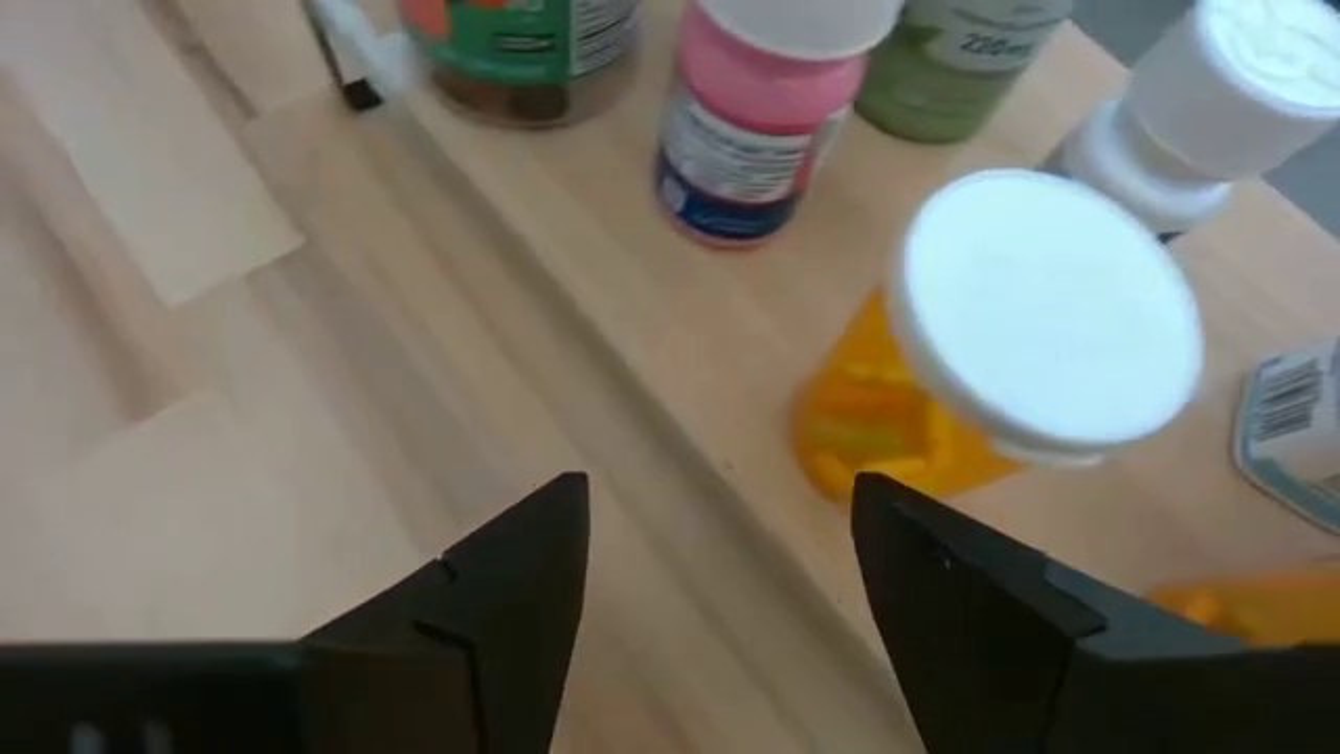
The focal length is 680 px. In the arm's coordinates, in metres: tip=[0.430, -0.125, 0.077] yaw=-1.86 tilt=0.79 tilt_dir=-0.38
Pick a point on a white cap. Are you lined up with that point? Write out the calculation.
White cap: pixel (1236, 82)
Where the gripper would land if lowered vertically: (678, 576)
Offset right in the picture ≈ 0.091 m
Offset up in the picture ≈ 0.073 m
Picture right, in the arm's axes = (cos(yaw), sin(yaw)) = (cos(-1.86), sin(-1.86)) = (-0.285, -0.958)
Picture up, in the arm's axes = (-sin(yaw), cos(yaw)) = (0.958, -0.285)
Move = offset right × picture right + offset up × picture up = 0.091 × (-0.285, -0.958) + 0.073 × (0.958, -0.285) = (0.044, -0.108) m
Target = tip + move = (0.430, -0.125) + (0.044, -0.108) = (0.474, -0.233) m
Distance to move = √(0.044² + (-0.108)²) = 0.117 m
Lined up (within 0.02 m)? 0.117 ≥ 0.02, so no
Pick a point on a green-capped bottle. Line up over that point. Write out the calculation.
Green-capped bottle: pixel (955, 53)
Where the gripper would land if lowered vertically: (678, 576)
Offset right in the picture ≈ 0.060 m
Offset up in the picture ≈ 0.114 m
Picture right, in the arm's axes = (cos(yaw), sin(yaw)) = (cos(-1.86), sin(-1.86)) = (-0.285, -0.958)
Picture up, in the arm's axes = (-sin(yaw), cos(yaw)) = (0.958, -0.285)
Move = offset right × picture right + offset up × picture up = 0.060 × (-0.285, -0.958) + 0.114 × (0.958, -0.285) = (0.092, -0.090) m
Target = tip + move = (0.430, -0.125) + (0.092, -0.090) = (0.522, -0.215) m
Distance to move = √(0.092² + (-0.090)²) = 0.129 m
Lined up to begin with (within 0.02 m)? 0.129 ≥ 0.02, so no
